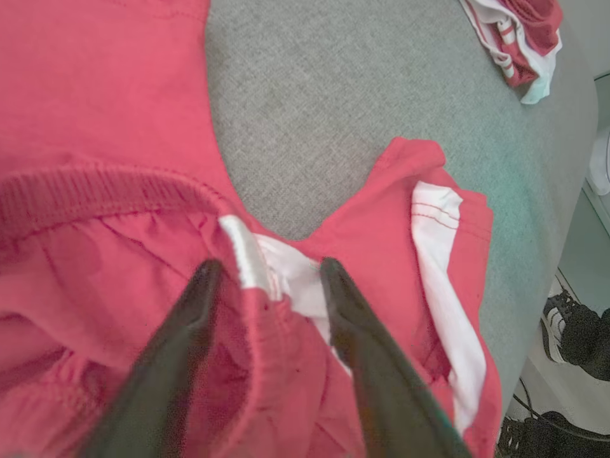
Operator: How far back from pixel (345, 18) is pixel (460, 90) along the optical axis? Tell me briefly.
Robot: From the camera, pixel (460, 90) is more distant than pixel (345, 18) by 44 millimeters.
Operator: What distance is pixel (457, 165) from the camera at? Tell me briefly.
Robot: Relative to the camera, pixel (457, 165) sits at a depth of 211 millimeters.
Operator: the camera and pixel (328, 198) less than 70 millimeters apart? Reply YES or NO.
Robot: NO
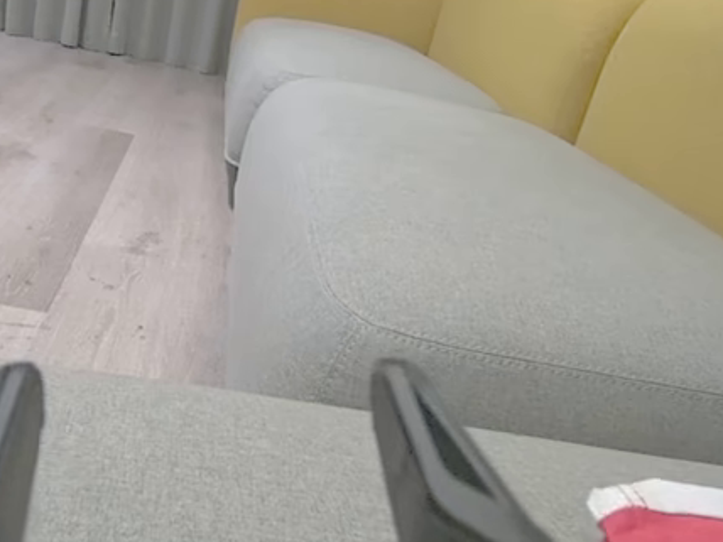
Operator: What distance is pixel (546, 385) from the camera at? Tell me briefly.
Robot: Relative to the camera, pixel (546, 385) sits at a depth of 613 millimeters.
Operator: the camera and pixel (26, 58) less than 2000 millimeters apart? Reply YES or NO.
Robot: NO
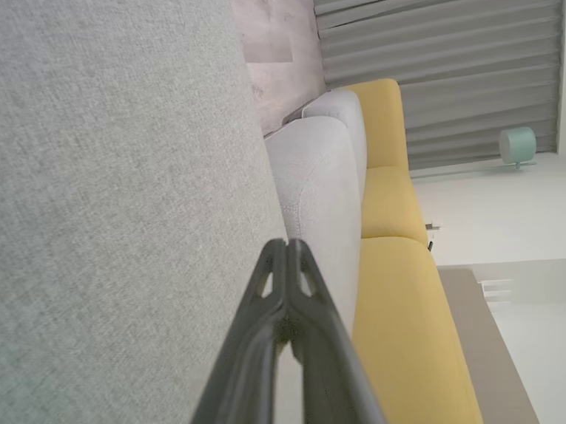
Operator: What distance is pixel (152, 399) from the camera at? Tell me briefly.
Robot: Relative to the camera, pixel (152, 399) sits at a depth of 156 millimeters.
Operator: the camera and pixel (474, 112) less than 5000 millimeters apart? Reply YES or NO.
Robot: YES
